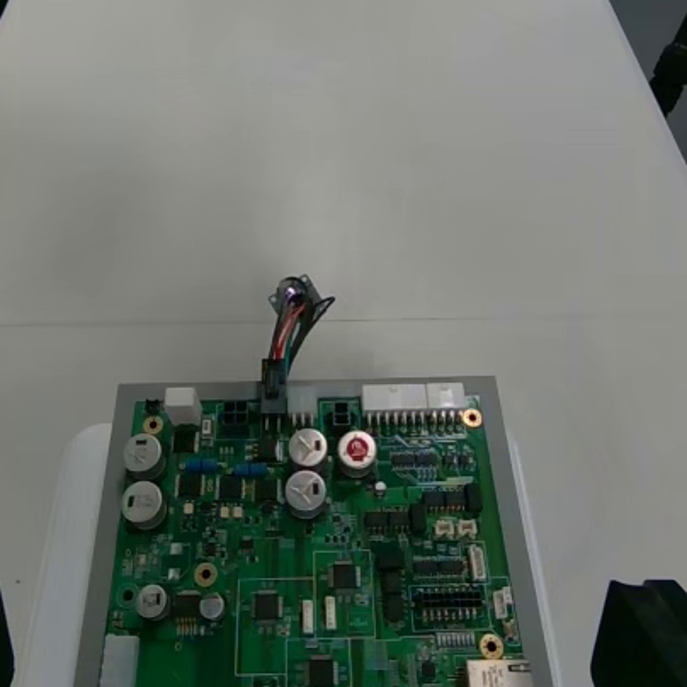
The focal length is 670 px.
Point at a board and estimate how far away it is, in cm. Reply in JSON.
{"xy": [391, 597], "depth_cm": 28.1}
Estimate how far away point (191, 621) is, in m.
0.28
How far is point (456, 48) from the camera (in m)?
0.74
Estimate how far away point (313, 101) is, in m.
0.70
